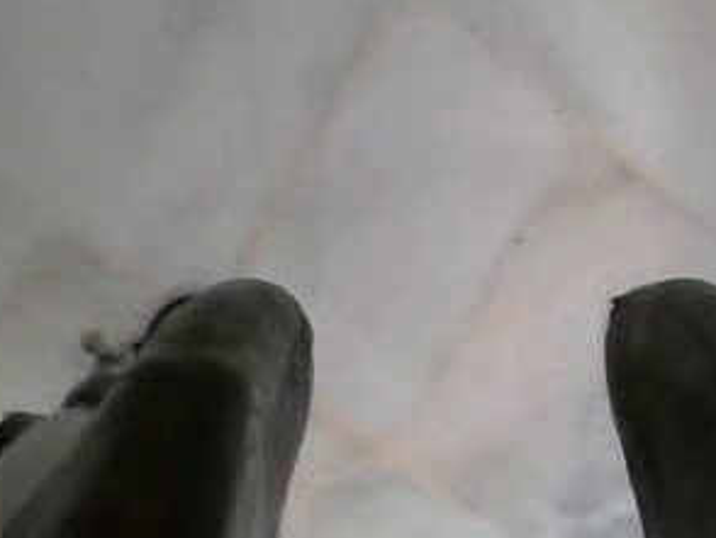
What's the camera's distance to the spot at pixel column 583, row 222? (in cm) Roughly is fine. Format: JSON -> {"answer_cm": 65}
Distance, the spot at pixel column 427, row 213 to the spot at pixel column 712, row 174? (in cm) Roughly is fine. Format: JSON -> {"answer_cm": 20}
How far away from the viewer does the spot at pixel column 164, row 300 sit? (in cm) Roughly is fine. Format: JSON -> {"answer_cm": 64}
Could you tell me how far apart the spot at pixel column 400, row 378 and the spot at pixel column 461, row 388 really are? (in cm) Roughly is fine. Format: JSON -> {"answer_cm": 4}
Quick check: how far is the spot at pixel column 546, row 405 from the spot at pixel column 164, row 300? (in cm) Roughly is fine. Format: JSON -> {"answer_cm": 26}
